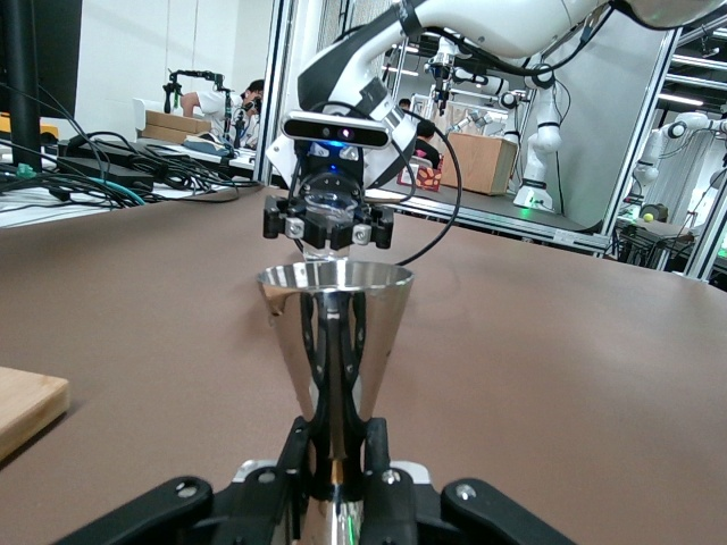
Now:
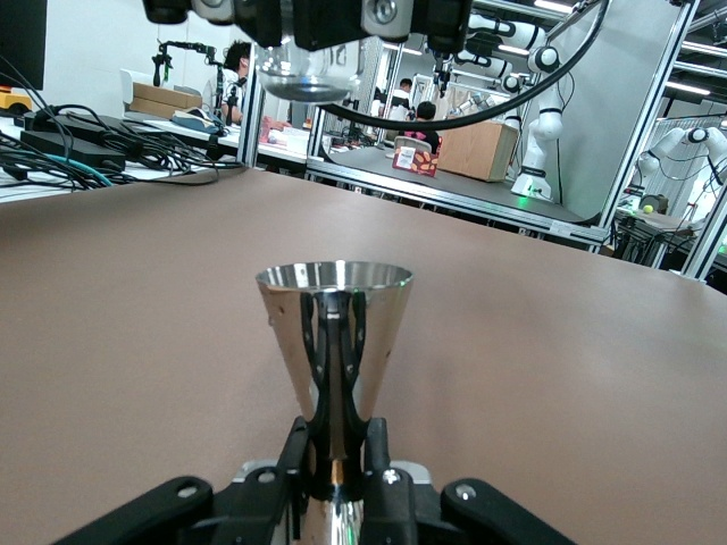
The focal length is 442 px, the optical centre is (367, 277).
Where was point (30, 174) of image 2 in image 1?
[72, 195]
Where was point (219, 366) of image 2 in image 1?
[274, 350]
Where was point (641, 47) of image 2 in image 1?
[633, 61]
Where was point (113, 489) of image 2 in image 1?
[208, 439]
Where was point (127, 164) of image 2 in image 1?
[154, 184]
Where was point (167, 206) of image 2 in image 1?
[198, 221]
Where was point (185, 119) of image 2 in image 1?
[197, 143]
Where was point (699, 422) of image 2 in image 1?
[702, 397]
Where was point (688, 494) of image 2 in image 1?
[693, 451]
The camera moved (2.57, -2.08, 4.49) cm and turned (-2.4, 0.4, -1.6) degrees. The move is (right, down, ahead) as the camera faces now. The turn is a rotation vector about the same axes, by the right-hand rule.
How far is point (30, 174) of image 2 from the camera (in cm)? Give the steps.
Same point in image 1: (72, 195)
Lens distortion: small
Corrected for the turn = (72, 195) rotated by (2.4, -0.4, 1.6) degrees = (67, 167)
Parallax in x = 67 − 30 = 37 px
Pixels from centre = 67 − 367 = -300 px
Depth = (focal length × move right − pixels from centre × move ahead) ÷ parallax = (442 × 2.57 − (-300) × 4.49) ÷ 37 = (1135.94 − (-1347)) ÷ 37 = 2482.94 ÷ 37 = 67.1 cm
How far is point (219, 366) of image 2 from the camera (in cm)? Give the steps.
Same point in image 1: (274, 350)
Lens distortion: small
Corrected for the turn = (274, 350) rotated by (2.4, -0.4, 1.6) degrees = (270, 329)
Parallax in x = 270 − 219 = 51 px
Pixels from centre = 270 − 367 = -97 px
Depth = (focal length × move right − pixels from centre × move ahead) ÷ parallax = (442 × 2.57 − (-97) × 4.49) ÷ 51 = (1135.94 − (-435.53)) ÷ 51 = 1571.47 ÷ 51 = 30.8 cm
